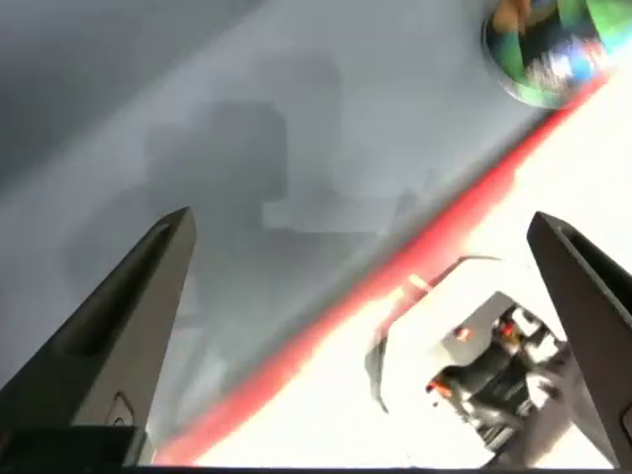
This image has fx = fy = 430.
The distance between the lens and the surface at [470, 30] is 23.4 cm.
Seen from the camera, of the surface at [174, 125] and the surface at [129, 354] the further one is the surface at [174, 125].
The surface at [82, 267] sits 21.2 cm from the camera.
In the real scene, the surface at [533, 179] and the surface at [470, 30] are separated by 8.9 cm, point to point.
